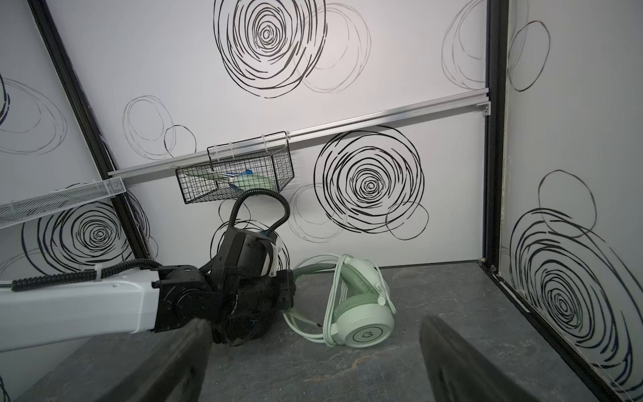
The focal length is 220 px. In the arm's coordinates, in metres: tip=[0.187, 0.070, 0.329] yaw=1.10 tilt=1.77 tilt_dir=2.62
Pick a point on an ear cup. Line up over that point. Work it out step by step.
Ear cup: pixel (356, 300)
Going straight down, the gripper lands: below the picture
Gap right in the picture ≈ 0.037 m
Gap up in the picture ≈ 0.257 m
Picture right, in the arm's axes = (cos(yaw), sin(yaw)) = (cos(1.10), sin(1.10)) = (0.454, 0.891)
Picture up, in the arm's axes = (-sin(yaw), cos(yaw)) = (-0.891, 0.454)
Move = gap right × picture right + gap up × picture up = 0.037 × (0.454, 0.891) + 0.257 × (-0.891, 0.454) = (-0.212, 0.150) m
New position = tip + move = (0.187, 0.070) + (-0.212, 0.150) = (-0.025, 0.220) m
Length of the move = √((-0.212)² + 0.150²) = 0.260 m
Already lined up (within 0.02 m)? 0.260 ≥ 0.02, so no
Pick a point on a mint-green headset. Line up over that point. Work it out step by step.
Mint-green headset: pixel (358, 323)
Going straight down, the gripper lands: below the picture
Gap right in the picture ≈ 0.032 m
Gap up in the picture ≈ 0.234 m
Picture right, in the arm's axes = (cos(yaw), sin(yaw)) = (cos(1.10), sin(1.10)) = (0.454, 0.891)
Picture up, in the arm's axes = (-sin(yaw), cos(yaw)) = (-0.891, 0.454)
Move = gap right × picture right + gap up × picture up = 0.032 × (0.454, 0.891) + 0.234 × (-0.891, 0.454) = (-0.194, 0.135) m
New position = tip + move = (0.187, 0.070) + (-0.194, 0.135) = (-0.007, 0.205) m
Length of the move = √((-0.194)² + 0.135²) = 0.236 m
Already lined up (within 0.02 m)? 0.236 ≥ 0.02, so no
